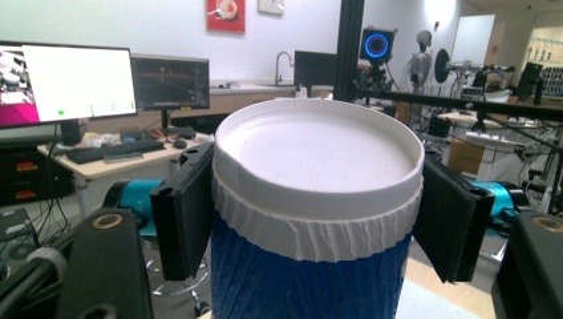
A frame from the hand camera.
(1) what is distance of pixel (96, 106) to the camera
(Unit: cm) Return JSON.
Solution: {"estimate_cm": 147}
(2) Checking: how far is pixel (308, 76) from pixel (61, 103)? (Unit: cm) Return JSON.
Solution: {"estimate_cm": 238}
(3) Is pixel (308, 76) further away from the camera than pixel (499, 172)? Return JSON.
Solution: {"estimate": true}
(4) Which is closest to the camera between pixel (24, 255) and pixel (225, 27)? Return JSON.
Solution: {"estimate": "pixel (24, 255)"}
(5) Determine whether pixel (61, 103) is positioned farther from the camera than pixel (161, 166). Return JSON.
Solution: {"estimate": false}
(6) If you stretched a string from pixel (96, 106) straight to pixel (161, 166), how long would it be? (Unit: cm) Return JSON.
Solution: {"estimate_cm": 57}
(7) Tell me how far it is between pixel (225, 27) and pixel (499, 172). (Unit: cm) Return JSON.
Solution: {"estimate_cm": 311}
